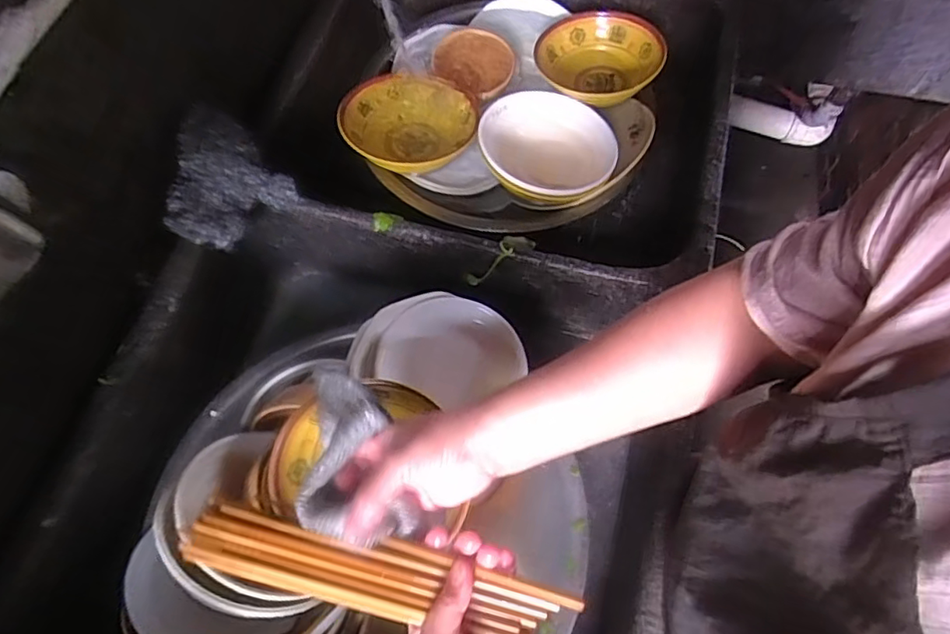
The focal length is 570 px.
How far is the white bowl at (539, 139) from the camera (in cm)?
72.9
